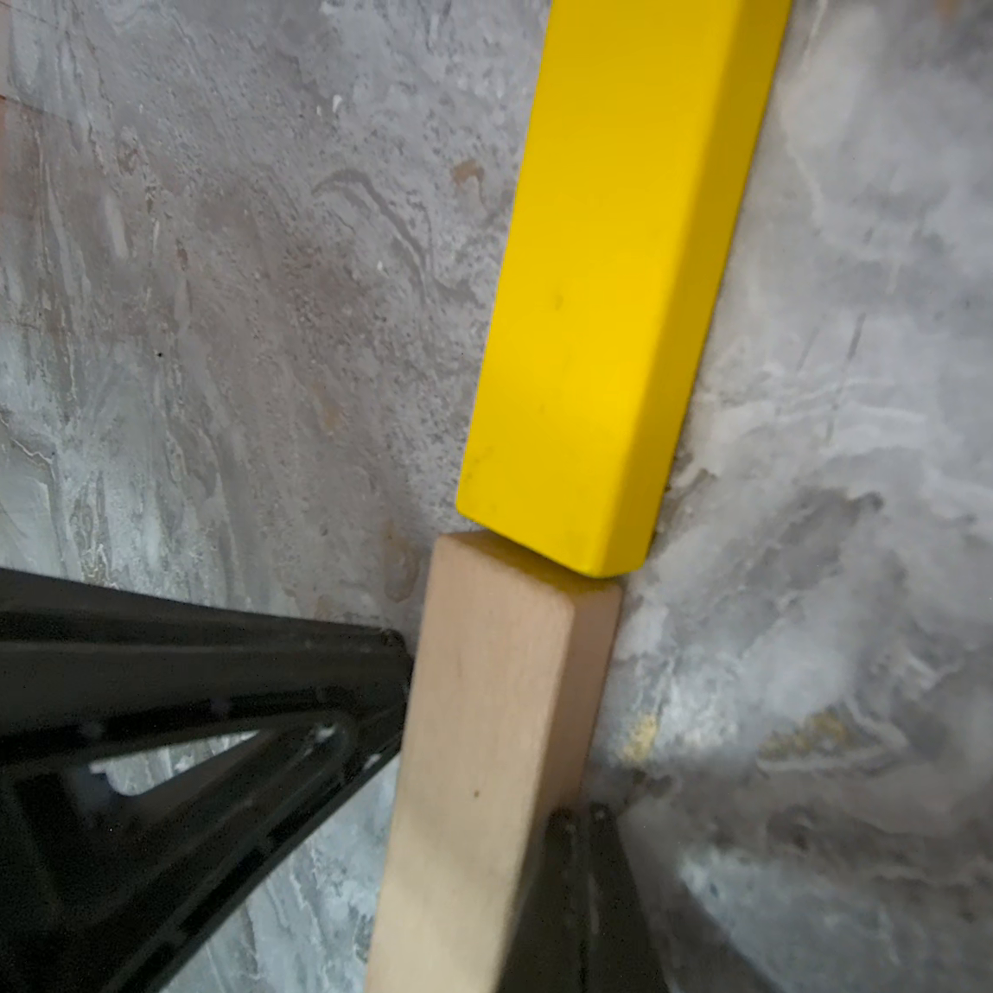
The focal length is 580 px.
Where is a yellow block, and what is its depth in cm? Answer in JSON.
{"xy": [654, 80], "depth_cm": 7.0}
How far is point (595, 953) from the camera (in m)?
0.065
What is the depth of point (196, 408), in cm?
18.2
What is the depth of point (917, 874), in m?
0.070
